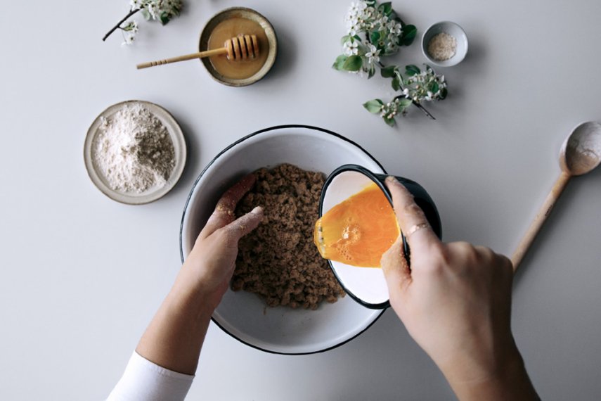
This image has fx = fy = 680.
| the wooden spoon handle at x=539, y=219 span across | 1.4 cm. |
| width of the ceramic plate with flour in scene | 13.3 cm. |
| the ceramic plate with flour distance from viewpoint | 85.0 cm. |
